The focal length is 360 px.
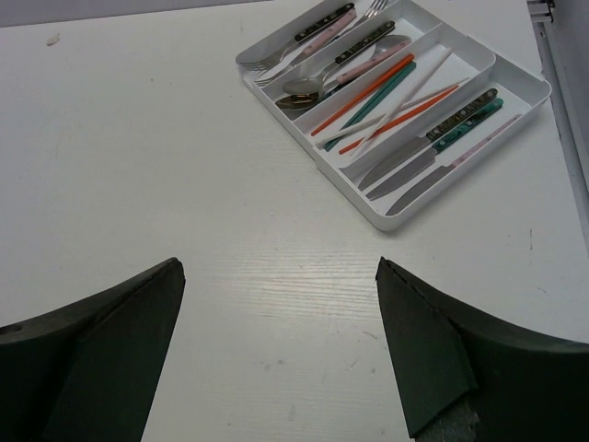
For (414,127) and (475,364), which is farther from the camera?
(414,127)

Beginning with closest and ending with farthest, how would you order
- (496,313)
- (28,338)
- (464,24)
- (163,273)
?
(28,338), (163,273), (496,313), (464,24)

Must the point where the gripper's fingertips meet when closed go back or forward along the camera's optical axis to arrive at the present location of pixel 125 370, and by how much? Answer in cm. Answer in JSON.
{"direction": "back", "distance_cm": 5.0}

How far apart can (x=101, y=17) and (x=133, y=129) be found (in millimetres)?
308

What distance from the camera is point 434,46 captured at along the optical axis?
1.721ft

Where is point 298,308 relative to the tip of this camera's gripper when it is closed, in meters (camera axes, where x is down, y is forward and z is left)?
(0.077, 0.265, -0.011)

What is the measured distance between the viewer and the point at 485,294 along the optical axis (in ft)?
1.272

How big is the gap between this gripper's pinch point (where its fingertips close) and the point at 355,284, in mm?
280

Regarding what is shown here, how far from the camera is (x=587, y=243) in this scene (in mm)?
397

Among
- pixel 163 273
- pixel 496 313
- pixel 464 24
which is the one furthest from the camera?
pixel 464 24

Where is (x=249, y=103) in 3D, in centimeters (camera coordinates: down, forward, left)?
(-18.6, 54.4, 6.8)

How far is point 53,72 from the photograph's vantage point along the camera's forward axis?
2.125 ft

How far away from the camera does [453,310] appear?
0.091m

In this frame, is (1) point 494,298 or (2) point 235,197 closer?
(1) point 494,298

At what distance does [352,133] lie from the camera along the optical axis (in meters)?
0.489

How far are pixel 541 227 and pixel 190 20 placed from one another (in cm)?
64.3

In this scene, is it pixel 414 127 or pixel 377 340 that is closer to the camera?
pixel 377 340

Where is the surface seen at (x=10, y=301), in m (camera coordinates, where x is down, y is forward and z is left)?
(0.101, 0.478, 0.381)

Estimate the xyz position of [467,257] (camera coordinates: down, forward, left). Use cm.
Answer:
(3.5, 40.6, -19.5)

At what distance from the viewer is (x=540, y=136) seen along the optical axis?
448 millimetres

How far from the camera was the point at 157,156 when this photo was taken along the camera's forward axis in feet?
1.750

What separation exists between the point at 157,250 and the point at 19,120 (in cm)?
39.1

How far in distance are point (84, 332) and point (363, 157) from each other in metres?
0.398

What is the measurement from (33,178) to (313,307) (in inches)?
18.99

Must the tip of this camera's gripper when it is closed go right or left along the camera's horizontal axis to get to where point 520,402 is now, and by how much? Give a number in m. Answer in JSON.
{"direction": "right", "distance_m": 0.043}

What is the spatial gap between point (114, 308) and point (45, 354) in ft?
0.084

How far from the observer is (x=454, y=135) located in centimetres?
45.8
